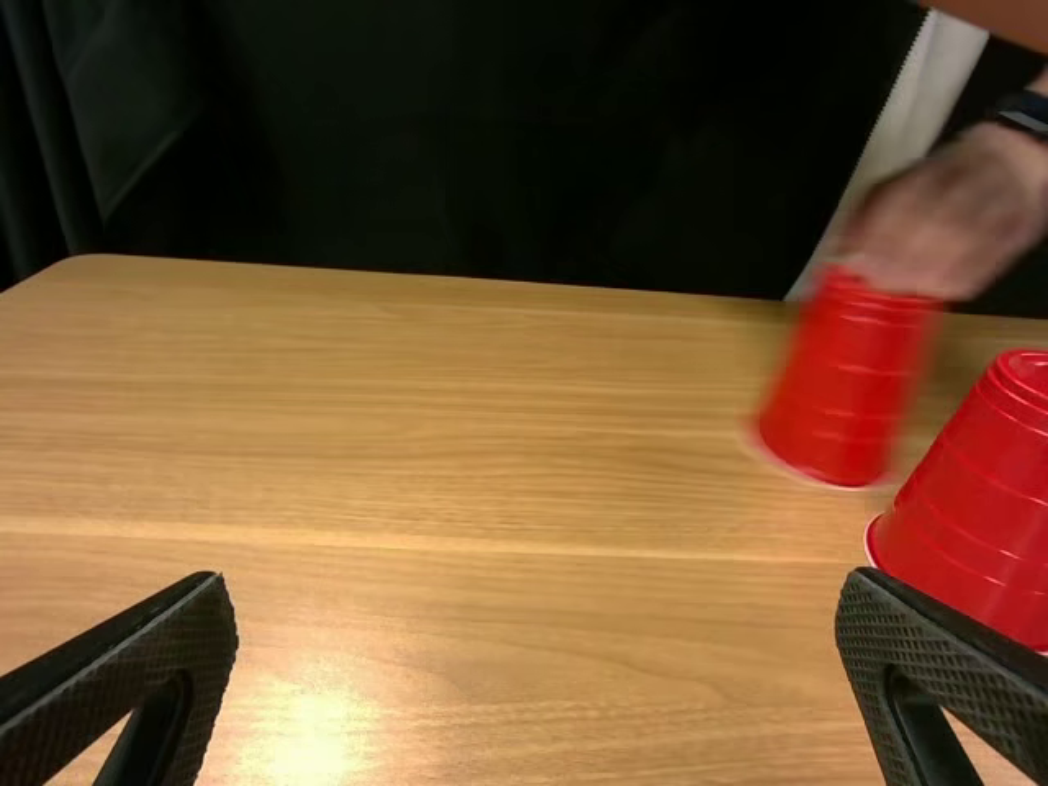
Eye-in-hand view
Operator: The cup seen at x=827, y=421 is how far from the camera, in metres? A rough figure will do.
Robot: 0.37 m
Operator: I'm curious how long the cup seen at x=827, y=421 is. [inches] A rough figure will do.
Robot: 4 in
